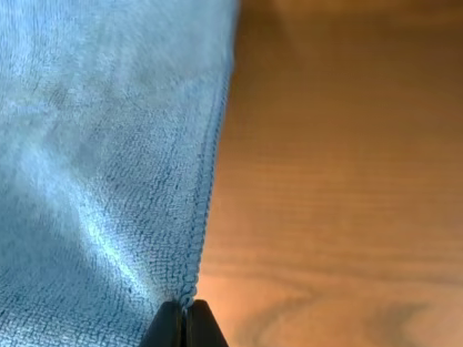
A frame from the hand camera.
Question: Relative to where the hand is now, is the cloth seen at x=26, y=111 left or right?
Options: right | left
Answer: left

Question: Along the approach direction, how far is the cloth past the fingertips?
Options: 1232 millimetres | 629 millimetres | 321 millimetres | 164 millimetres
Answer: 164 millimetres

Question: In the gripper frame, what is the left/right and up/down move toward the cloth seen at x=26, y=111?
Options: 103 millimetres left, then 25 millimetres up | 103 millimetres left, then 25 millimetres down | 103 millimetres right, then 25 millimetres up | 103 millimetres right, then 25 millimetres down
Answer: 103 millimetres left, then 25 millimetres up

